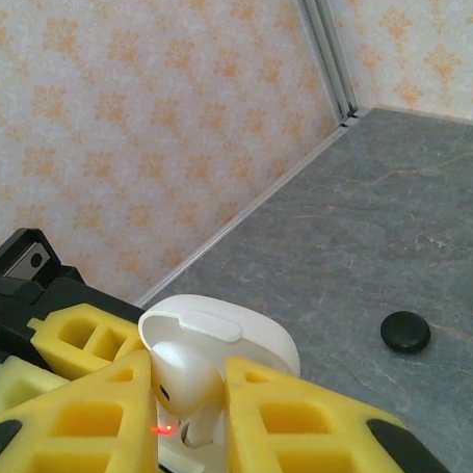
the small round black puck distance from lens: 0.44 m
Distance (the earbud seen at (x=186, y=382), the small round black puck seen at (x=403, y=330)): 0.44 m
